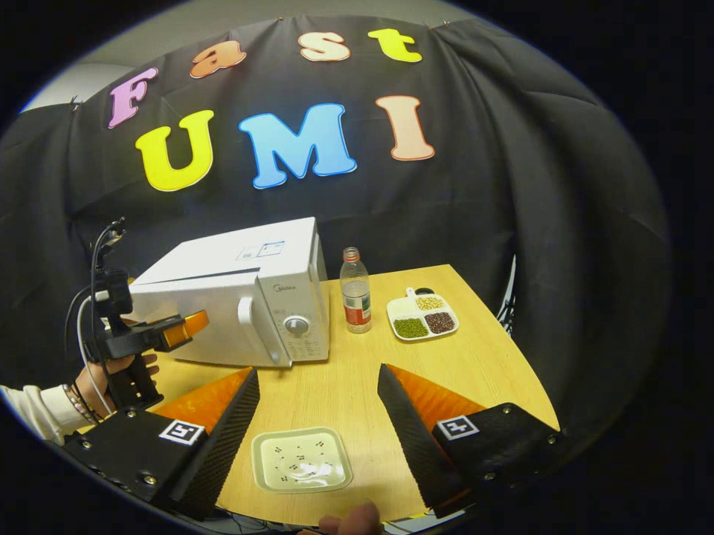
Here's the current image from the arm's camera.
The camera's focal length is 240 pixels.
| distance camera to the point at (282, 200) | 28 inches. |
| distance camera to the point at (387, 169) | 28 inches. |
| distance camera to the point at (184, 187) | 24 inches. |
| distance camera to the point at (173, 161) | 22 inches. |
